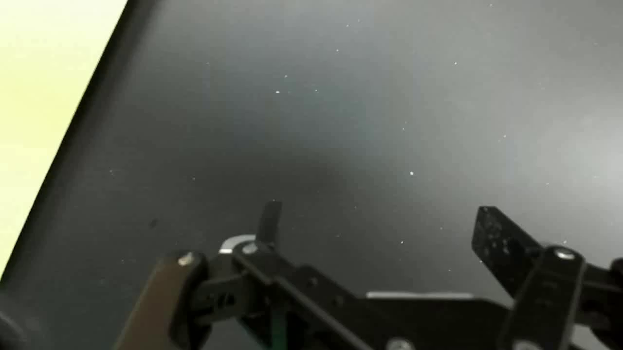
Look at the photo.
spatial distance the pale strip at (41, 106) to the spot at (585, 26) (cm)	39.8
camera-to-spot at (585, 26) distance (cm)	25.4
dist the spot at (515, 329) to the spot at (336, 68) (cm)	22.0
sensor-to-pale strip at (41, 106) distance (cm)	26.5
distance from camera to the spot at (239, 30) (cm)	25.6
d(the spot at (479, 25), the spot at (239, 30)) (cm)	17.1
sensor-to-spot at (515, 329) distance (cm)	7.5
